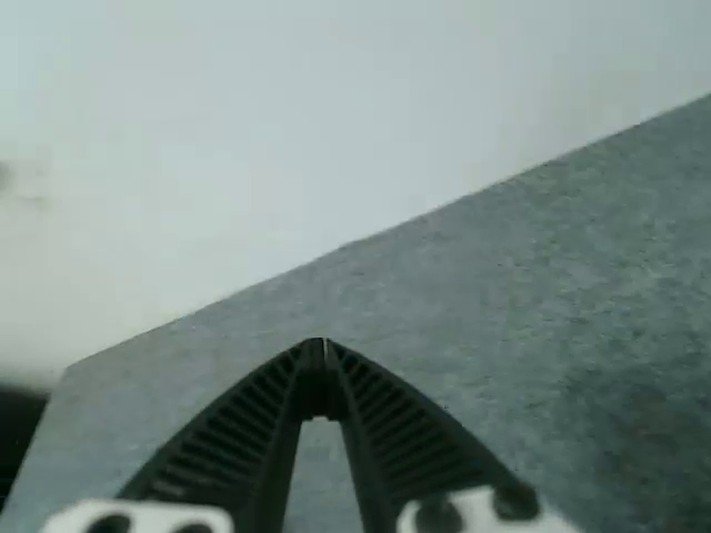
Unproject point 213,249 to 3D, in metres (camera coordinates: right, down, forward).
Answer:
(-0.140, -0.019, 0.504)

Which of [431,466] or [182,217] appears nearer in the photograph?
[431,466]

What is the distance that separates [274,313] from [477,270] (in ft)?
0.657

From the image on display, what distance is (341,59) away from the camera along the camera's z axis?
38.8 centimetres

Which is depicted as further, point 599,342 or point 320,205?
point 320,205

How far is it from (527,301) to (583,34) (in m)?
0.212

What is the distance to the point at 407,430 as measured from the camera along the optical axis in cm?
9.6

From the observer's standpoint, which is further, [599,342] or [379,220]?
[379,220]

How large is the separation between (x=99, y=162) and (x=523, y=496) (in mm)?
446

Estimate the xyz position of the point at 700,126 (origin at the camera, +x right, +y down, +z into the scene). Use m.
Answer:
(0.277, -0.113, 0.401)

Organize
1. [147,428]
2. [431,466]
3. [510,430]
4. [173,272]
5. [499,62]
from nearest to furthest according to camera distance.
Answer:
1. [431,466]
2. [510,430]
3. [499,62]
4. [147,428]
5. [173,272]

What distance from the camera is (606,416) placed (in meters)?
0.287

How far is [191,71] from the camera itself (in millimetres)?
385

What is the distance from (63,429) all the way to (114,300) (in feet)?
0.466

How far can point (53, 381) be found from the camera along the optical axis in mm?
617

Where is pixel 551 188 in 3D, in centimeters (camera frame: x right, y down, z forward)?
(16.9, -6.8, 42.9)

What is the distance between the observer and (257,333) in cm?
48.1

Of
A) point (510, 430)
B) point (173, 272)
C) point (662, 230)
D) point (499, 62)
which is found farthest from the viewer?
point (173, 272)

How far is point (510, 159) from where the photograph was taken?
0.454 metres

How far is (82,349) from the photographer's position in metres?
0.584

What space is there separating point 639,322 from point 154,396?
1.380 ft

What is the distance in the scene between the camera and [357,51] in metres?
0.385

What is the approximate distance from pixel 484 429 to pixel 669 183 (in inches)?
9.14
